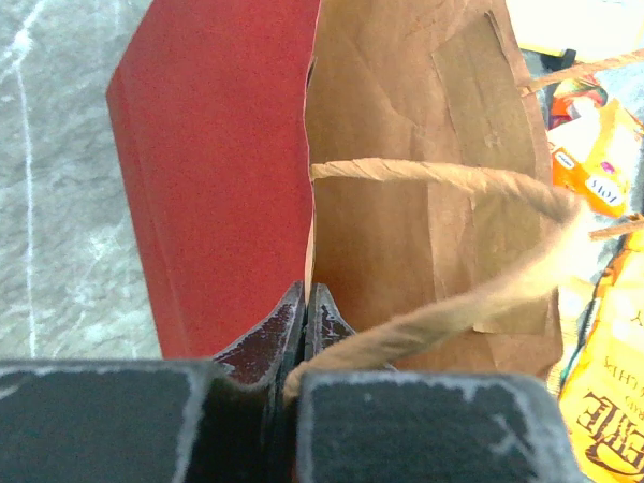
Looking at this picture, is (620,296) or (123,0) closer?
(123,0)

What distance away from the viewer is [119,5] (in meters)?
0.393

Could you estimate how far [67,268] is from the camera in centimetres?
35.4

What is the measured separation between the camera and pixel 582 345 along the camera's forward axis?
1.437 ft

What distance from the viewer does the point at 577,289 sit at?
1.495 ft

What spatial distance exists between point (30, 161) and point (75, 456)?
40.8 cm

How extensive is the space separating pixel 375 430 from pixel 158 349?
370 mm

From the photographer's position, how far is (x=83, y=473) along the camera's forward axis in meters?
0.031

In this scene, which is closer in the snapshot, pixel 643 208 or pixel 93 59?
pixel 93 59

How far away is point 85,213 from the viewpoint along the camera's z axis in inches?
14.29

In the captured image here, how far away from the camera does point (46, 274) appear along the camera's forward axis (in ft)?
1.148

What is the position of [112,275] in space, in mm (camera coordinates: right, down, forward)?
(-180, 29, 361)

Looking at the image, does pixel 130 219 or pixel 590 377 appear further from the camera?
pixel 590 377

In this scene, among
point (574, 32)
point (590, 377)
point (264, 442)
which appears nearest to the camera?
point (264, 442)

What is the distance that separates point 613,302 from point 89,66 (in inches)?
22.89

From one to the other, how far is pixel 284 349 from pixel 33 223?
1.165 ft

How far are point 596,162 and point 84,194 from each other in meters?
0.510

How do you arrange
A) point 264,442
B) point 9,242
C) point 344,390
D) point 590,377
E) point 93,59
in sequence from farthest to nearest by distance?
1. point 590,377
2. point 93,59
3. point 9,242
4. point 264,442
5. point 344,390

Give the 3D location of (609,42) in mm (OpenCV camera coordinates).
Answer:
(337, -234, 484)

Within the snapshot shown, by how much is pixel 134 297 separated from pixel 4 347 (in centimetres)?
10.3

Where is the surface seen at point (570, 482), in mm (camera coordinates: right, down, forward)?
(18, 18, 30)

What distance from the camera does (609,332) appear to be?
0.444 m

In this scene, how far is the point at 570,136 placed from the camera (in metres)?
0.441
